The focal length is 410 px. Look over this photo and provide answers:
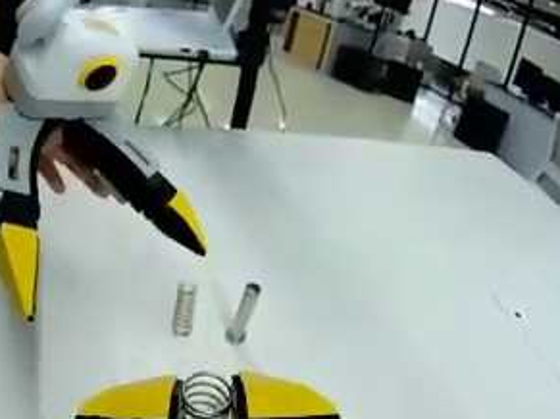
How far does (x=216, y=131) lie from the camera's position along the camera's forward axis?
2.245 feet

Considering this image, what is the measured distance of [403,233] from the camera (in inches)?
21.78

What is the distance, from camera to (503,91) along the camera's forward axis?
12.974 ft

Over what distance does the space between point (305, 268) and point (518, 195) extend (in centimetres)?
73.9

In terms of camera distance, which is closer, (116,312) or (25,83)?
(25,83)

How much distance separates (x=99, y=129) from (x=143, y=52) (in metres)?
0.299

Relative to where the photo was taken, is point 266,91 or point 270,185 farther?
point 266,91

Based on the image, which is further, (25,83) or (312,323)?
(312,323)

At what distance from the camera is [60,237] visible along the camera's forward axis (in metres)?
0.356

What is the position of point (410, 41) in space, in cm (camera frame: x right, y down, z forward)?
(176.0, -209.8, 475.5)

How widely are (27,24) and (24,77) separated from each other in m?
0.033

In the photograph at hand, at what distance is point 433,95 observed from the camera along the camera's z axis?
16.970ft

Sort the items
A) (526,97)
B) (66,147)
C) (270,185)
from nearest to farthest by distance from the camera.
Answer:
(66,147), (270,185), (526,97)

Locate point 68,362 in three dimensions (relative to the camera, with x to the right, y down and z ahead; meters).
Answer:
(-0.146, 0.112, 0.249)

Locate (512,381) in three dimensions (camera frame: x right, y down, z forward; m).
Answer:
(0.257, 0.177, 0.355)

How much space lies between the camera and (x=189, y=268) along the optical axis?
378 mm

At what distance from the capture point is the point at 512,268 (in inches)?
22.18

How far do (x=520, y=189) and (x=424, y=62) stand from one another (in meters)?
4.759

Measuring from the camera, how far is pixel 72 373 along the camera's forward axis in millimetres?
243

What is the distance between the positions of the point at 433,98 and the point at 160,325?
5.507 meters

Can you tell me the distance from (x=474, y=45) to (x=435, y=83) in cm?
85.6

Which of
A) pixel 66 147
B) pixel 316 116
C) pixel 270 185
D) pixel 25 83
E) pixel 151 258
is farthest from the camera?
pixel 316 116

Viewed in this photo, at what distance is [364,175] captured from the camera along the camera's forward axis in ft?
2.255
